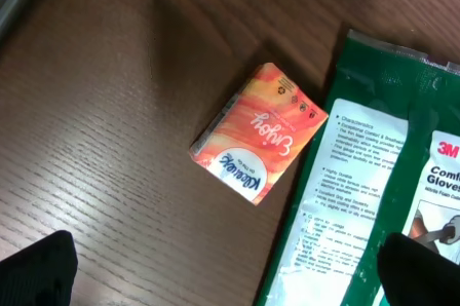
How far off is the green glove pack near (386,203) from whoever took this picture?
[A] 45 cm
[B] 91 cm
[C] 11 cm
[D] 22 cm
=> [D] 22 cm
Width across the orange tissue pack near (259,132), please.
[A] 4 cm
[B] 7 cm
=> [B] 7 cm
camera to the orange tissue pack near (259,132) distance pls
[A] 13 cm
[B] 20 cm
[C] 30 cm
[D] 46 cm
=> [B] 20 cm
